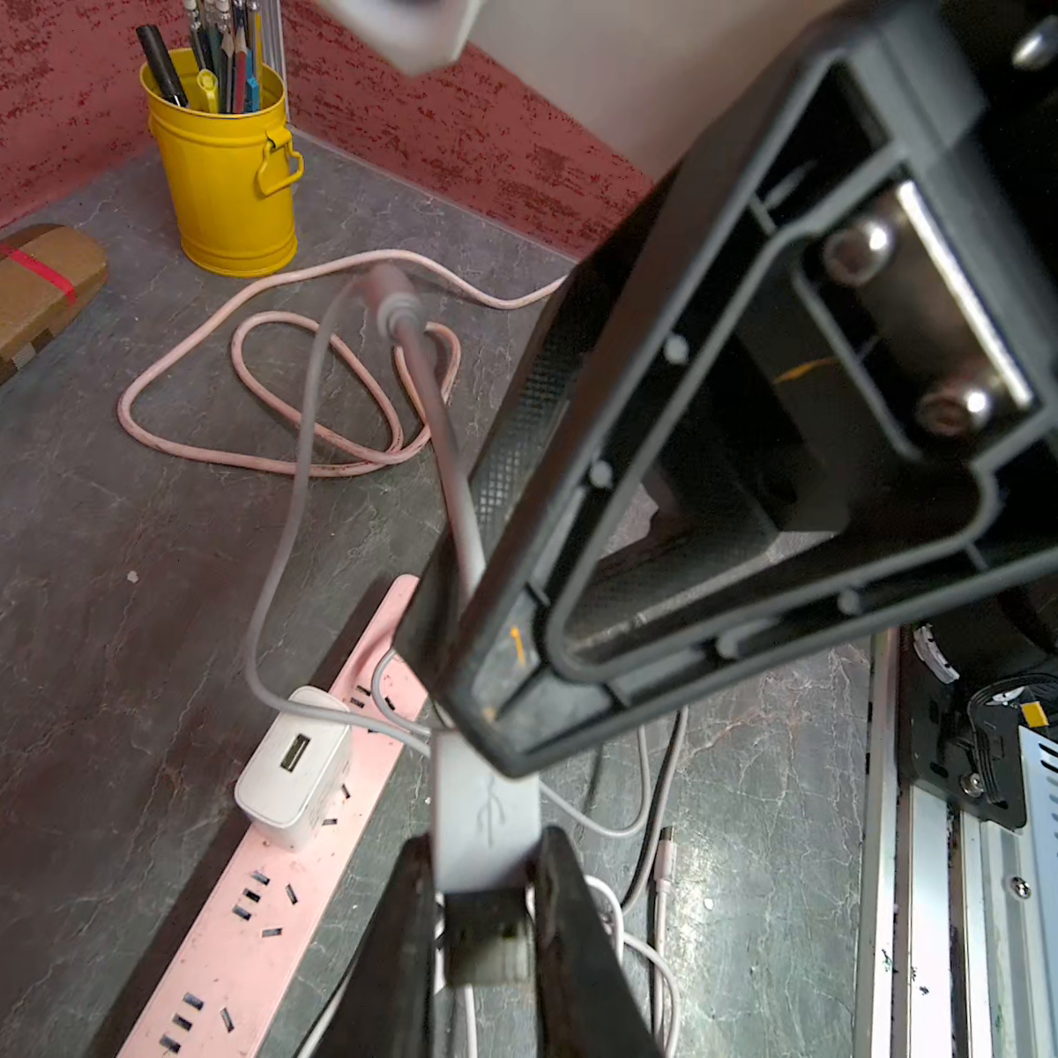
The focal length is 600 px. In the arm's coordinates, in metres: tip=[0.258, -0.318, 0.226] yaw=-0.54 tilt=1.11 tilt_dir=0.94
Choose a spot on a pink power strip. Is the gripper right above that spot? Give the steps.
Pink power strip: at (220, 989)
Spot straight below the gripper: (482, 861)
Gap right in the picture ≈ -0.071 m
Gap up in the picture ≈ -0.014 m
Picture right, in the arm's axes = (cos(yaw), sin(yaw)) = (cos(-0.54), sin(-0.54)) = (0.858, -0.514)
Picture up, in the arm's axes = (-sin(yaw), cos(yaw)) = (0.514, 0.858)
Move = gap right * picture right + gap up * picture up = -0.071 * (0.858, -0.514) + (-0.014) * (0.514, 0.858) = (-0.068, 0.024) m
Target = tip + move = (0.258, -0.318) + (-0.068, 0.024) = (0.190, -0.294) m
Length of the move = sqrt((-0.068)^2 + 0.024^2) = 0.072 m
Lined up (within 0.02 m)? 0.072 >= 0.02, so no
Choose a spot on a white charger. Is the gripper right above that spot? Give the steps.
White charger: at (291, 777)
Spot straight below the gripper: (482, 861)
Gap right in the picture ≈ -0.050 m
Gap up in the picture ≈ 0.044 m
Picture right, in the arm's axes = (cos(yaw), sin(yaw)) = (cos(-0.54), sin(-0.54)) = (0.858, -0.514)
Picture up, in the arm's axes = (-sin(yaw), cos(yaw)) = (0.514, 0.858)
Move = gap right * picture right + gap up * picture up = -0.050 * (0.858, -0.514) + 0.044 * (0.514, 0.858) = (-0.020, 0.063) m
Target = tip + move = (0.258, -0.318) + (-0.020, 0.063) = (0.238, -0.255) m
Length of the move = sqrt((-0.020)^2 + 0.063^2) = 0.066 m
Lined up (within 0.02 m)? 0.066 >= 0.02, so no
